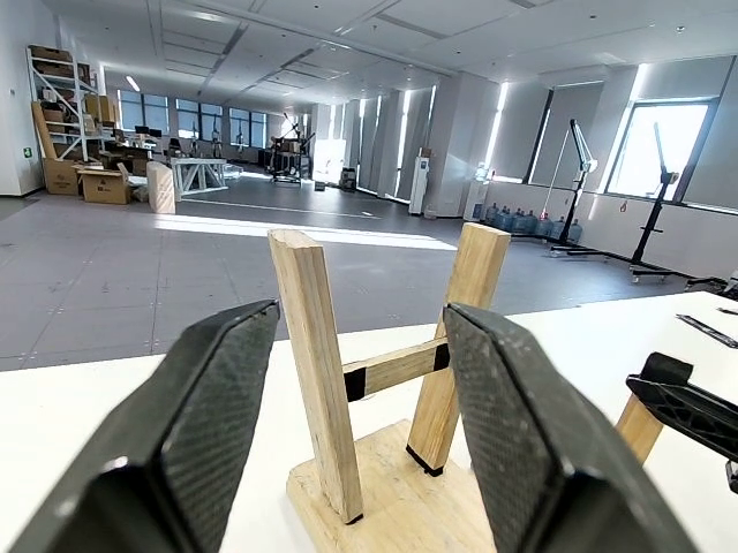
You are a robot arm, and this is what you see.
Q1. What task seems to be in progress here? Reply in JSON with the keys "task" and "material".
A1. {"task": "assembling a wooden structure", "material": "wood"}

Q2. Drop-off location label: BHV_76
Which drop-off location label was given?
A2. The drop-off location label is BHV_76.

Q3. Can you see whether the spot at pixel column 263, row 319 or the spot at pixel column 695, row 434 is farther from the camera? Answer in a sentence.
A3. Depth comparison of the spot at pixel column 263, row 319 and the spot at pixel column 695, row 434: the farther is the spot at pixel column 695, row 434.

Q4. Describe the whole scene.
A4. A gripper with two dark, textured fingers reaches over a white table toward a partly built wooden structure. Behind it is a large open room with a grey floor, tall windows along the right side, and shelving with cardboard boxes on the left. Stands with angled arms and blue water bottles are near the right wall.

Q5. Is the spot at pixel column 584, row 320 nearer to the camera than the standing legs @ column 317, row 381, or the other way round? Answer in a sentence.
A5. Of the standing legs @ column 317, row 381 and the spot at pixel column 584, row 320, the one in front from the camera's view is the standing legs @ column 317, row 381.

Q6. dist the standing legs @ column 317, row 381 to the spot at pixel column 695, row 434, in inches? Answer in a sentence.
A6. In the real scene, the standing legs @ column 317, row 381 and the spot at pixel column 695, row 434 are separated by 9.6 inches, point to point.

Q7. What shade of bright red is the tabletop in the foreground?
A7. It's white, not red.

